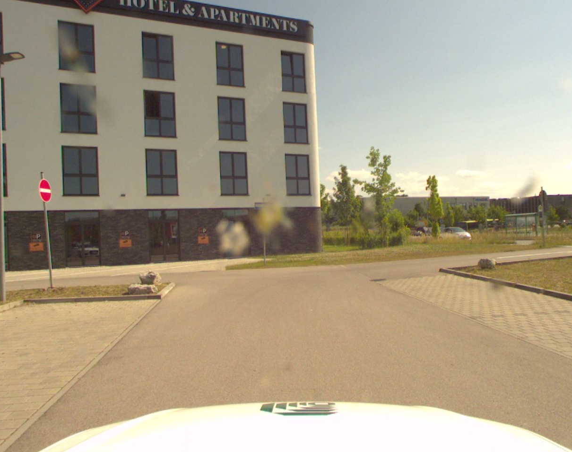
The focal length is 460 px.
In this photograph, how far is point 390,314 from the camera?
27.2ft

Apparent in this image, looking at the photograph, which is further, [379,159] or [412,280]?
[379,159]

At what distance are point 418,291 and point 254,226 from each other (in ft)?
55.0

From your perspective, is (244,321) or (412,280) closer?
(244,321)

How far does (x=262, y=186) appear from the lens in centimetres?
2747

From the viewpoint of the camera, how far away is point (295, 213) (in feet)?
92.6

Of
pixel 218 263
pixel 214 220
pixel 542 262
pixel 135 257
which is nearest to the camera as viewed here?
pixel 542 262

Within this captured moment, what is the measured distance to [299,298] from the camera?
1057cm

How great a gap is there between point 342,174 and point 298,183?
34.9 ft

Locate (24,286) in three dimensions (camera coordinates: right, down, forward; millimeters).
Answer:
(-8636, 1979, 15202)

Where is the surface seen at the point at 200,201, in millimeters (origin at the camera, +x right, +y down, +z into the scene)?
(-4860, -1385, 25886)

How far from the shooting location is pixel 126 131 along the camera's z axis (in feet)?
80.2

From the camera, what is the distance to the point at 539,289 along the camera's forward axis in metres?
10.1

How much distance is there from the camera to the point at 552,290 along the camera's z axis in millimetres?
10510

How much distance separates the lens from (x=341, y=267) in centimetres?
1855

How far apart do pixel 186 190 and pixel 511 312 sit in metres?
20.2

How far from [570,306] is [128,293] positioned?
968 cm

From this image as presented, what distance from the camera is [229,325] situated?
25.0 feet

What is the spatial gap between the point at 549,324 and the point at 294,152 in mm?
22333

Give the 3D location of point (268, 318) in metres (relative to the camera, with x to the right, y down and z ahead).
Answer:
(-0.32, 1.63, 8.18)

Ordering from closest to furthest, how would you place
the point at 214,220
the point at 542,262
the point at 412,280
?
the point at 412,280 < the point at 542,262 < the point at 214,220

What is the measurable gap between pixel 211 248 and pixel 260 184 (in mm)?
4826

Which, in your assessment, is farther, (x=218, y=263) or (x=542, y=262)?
(x=218, y=263)
